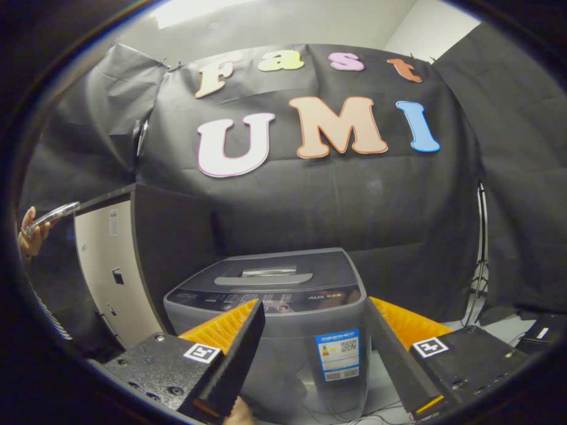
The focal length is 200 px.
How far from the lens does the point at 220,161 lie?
1.698ft

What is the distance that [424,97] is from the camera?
50.7 cm

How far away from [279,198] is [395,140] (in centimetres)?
38.4

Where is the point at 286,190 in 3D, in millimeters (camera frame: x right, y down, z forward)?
(7, -62, 487)

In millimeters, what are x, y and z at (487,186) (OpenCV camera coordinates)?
(736, -125, 453)

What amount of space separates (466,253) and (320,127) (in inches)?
25.29

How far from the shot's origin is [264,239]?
0.487 m

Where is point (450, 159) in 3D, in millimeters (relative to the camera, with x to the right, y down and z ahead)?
(527, -208, 471)

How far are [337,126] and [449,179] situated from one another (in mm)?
392

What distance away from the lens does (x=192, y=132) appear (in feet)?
1.757

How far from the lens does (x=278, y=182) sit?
0.493 m

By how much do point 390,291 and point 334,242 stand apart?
222 millimetres

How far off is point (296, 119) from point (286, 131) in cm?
5.8

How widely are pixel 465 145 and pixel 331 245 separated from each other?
0.661 m

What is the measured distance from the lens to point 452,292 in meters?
0.432

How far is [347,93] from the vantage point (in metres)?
0.521

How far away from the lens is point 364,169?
0.482 metres

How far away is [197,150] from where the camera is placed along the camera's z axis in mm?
528
